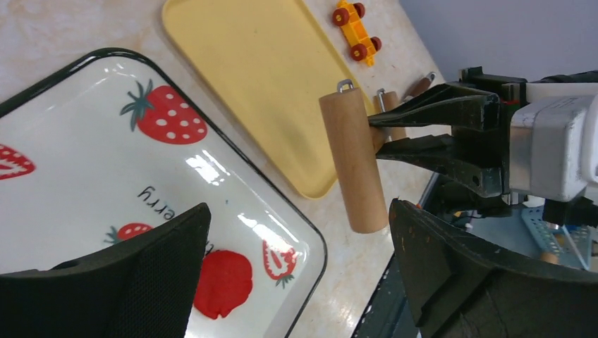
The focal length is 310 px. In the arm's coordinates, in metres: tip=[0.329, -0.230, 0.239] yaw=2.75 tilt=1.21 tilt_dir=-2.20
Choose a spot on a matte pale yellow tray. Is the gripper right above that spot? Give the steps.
Matte pale yellow tray: at (254, 44)
Going straight down, the gripper lands at: (196, 231)
Gap right in the image ≈ 0.050 m
Gap up in the image ≈ 0.252 m
Image right, in the arm's axes = (cos(yaw), sin(yaw)) = (cos(2.75), sin(2.75)) = (-0.924, 0.382)
Image up, in the arm's axes = (-sin(yaw), cos(yaw)) = (-0.382, -0.924)
Move = gap right × image right + gap up × image up = 0.050 × (-0.924, 0.382) + 0.252 × (-0.382, -0.924) = (-0.142, -0.214) m
Target = tip + move = (0.329, -0.230) + (-0.142, -0.214) = (0.187, -0.444) m
Length of the move = √((-0.142)² + (-0.214)²) = 0.257 m
Lined up (within 0.02 m)? 0.257 ≥ 0.02, so no
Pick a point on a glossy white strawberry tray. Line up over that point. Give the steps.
Glossy white strawberry tray: at (117, 155)
Going straight down, the gripper lands at: (196, 231)
Gap right in the image ≈ -0.084 m
Gap up in the image ≈ 0.070 m
Image right, in the arm's axes = (cos(yaw), sin(yaw)) = (cos(2.75), sin(2.75)) = (-0.924, 0.382)
Image up, in the arm's axes = (-sin(yaw), cos(yaw)) = (-0.382, -0.924)
Move = gap right × image right + gap up × image up = -0.084 × (-0.924, 0.382) + 0.070 × (-0.382, -0.924) = (0.051, -0.097) m
Target = tip + move = (0.329, -0.230) + (0.051, -0.097) = (0.380, -0.327) m
Length of the move = √(0.051² + (-0.097)²) = 0.110 m
Lined up to begin with (within 0.02 m)? 0.110 ≥ 0.02, so no
